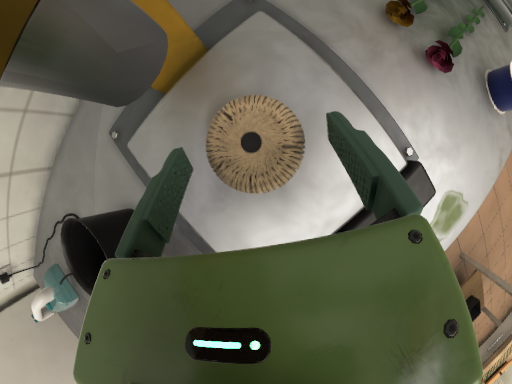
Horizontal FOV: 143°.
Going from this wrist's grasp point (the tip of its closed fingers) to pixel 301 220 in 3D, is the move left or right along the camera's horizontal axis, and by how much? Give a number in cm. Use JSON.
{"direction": "right", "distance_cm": 4.8}

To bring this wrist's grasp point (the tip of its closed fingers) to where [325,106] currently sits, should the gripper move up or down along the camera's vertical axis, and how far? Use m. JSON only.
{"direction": "up", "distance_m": 0.050}

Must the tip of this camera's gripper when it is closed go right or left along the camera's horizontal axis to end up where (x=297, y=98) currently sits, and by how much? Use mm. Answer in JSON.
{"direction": "right", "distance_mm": 43}

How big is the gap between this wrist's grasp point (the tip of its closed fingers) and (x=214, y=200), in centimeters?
9.8

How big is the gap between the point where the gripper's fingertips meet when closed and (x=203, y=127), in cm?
9.1

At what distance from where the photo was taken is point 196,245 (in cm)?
26.8

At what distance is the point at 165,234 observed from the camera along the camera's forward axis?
0.342 ft

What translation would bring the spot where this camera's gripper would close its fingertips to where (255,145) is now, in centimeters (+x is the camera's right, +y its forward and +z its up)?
(0.1, -0.9, -0.5)

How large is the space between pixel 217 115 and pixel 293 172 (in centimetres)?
6.6

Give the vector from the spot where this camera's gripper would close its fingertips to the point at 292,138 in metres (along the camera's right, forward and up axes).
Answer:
(0.025, -0.013, -0.001)

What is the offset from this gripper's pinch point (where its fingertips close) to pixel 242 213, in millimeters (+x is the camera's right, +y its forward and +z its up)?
(-13, 74, -58)

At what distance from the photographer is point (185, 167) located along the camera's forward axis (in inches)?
5.68

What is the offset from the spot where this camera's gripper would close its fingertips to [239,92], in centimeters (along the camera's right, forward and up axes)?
(-1.6, 5.3, 6.7)

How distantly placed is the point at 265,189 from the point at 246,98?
0.064 m

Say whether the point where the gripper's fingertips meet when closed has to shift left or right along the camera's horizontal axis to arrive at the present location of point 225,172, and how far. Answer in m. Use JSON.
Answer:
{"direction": "left", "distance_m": 0.020}

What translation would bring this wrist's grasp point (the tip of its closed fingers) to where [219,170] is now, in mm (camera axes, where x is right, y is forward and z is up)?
(-24, -3, -21)

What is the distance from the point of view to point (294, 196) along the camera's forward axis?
0.206 metres

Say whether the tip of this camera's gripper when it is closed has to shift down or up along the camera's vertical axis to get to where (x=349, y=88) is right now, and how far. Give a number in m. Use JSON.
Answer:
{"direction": "up", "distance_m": 0.072}

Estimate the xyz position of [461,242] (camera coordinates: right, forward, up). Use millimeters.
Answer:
(1582, 981, -389)

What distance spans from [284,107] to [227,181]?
0.064m
